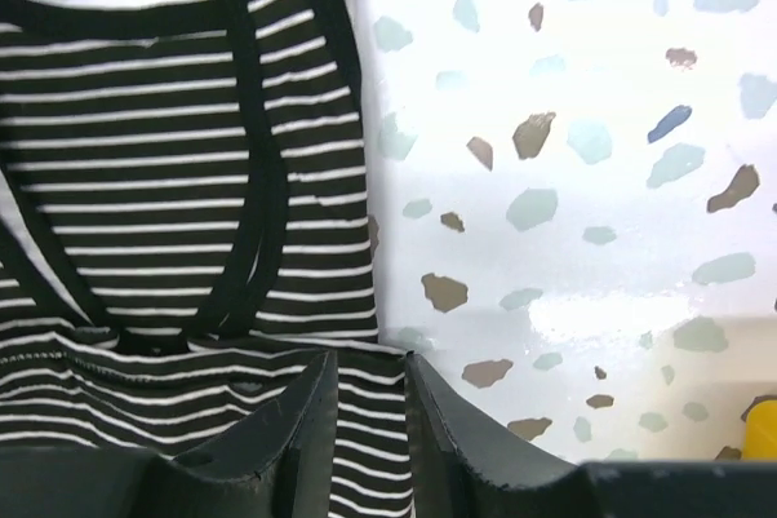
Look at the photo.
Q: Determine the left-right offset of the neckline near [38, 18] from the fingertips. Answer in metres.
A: left 0.137 metres
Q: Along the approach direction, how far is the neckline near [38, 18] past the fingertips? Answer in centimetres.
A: 14.0 centimetres
